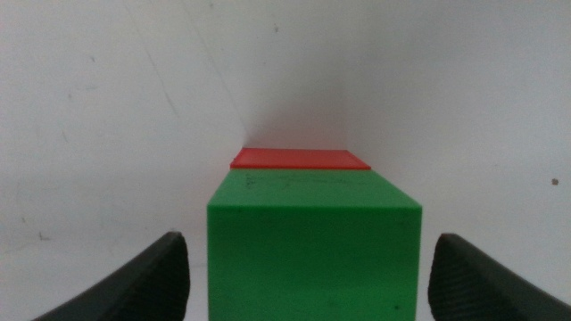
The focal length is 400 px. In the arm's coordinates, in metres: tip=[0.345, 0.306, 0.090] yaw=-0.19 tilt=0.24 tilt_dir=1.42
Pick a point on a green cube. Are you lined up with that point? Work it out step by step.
Green cube: at (314, 230)
Spot straight below the gripper: (308, 267)
Gap right in the picture ≈ 0.001 m
Gap up in the picture ≈ 0.017 m
Picture right, in the arm's axes = (cos(yaw), sin(yaw)) = (cos(-0.19), sin(-0.19)) = (0.982, -0.189)
Picture up, in the arm's axes = (-sin(yaw), cos(yaw)) = (0.189, 0.982)
Move = gap right * picture right + gap up * picture up = 0.001 * (0.982, -0.189) + 0.017 * (0.189, 0.982) = (0.004, 0.017) m
Goal = tip + move = (0.345, 0.306) + (0.004, 0.017) = (0.349, 0.323) m
Length of the move = sqrt(0.004^2 + 0.017^2) = 0.017 m
Lined up (within 0.02 m)? 0.017 < 0.02, so yes
